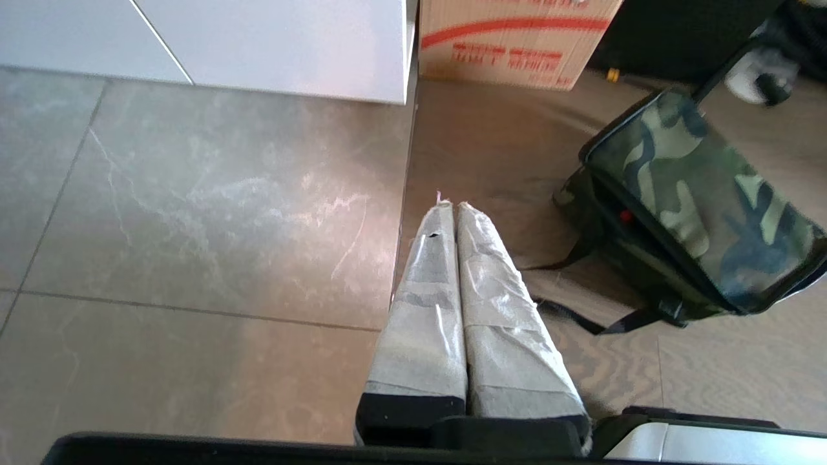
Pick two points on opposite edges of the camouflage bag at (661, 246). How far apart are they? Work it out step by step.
True span ≈ 26.8 cm
Edges: (581, 166), (727, 313)
Span in the image = √((727 − 581)² + (313 − 166)²) = 207 px
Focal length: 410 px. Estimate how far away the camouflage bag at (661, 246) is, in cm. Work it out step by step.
Distance = focal length × true span ÷ span in the image = 410 × 26.8 ÷ 207 = 53.1 cm
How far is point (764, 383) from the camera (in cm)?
64.9
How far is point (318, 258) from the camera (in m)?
0.695
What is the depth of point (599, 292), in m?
0.688
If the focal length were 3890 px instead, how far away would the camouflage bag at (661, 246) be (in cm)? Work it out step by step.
Distance = focal length × true span ÷ span in the image = 3890 × 26.8 ÷ 207 = 503.6 cm
